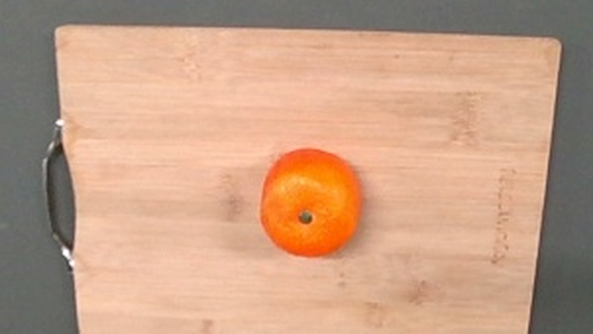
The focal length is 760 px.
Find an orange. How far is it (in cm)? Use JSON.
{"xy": [309, 197], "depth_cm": 47.0}
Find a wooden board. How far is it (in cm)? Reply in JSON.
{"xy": [179, 114], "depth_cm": 51.4}
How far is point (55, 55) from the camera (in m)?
0.518
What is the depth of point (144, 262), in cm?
54.9
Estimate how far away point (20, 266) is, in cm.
56.6
